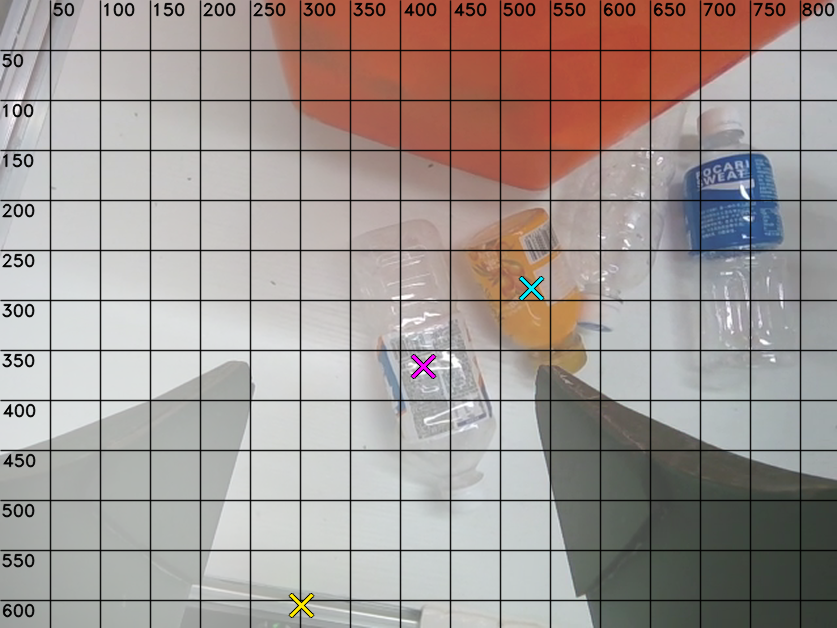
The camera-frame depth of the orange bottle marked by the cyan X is 33.9 cm.
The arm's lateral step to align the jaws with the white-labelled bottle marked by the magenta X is 1.5 cm right.
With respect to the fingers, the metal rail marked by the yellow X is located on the left.
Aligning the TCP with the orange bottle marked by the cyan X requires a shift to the right.
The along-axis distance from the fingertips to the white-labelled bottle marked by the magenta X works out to 10.1 cm.
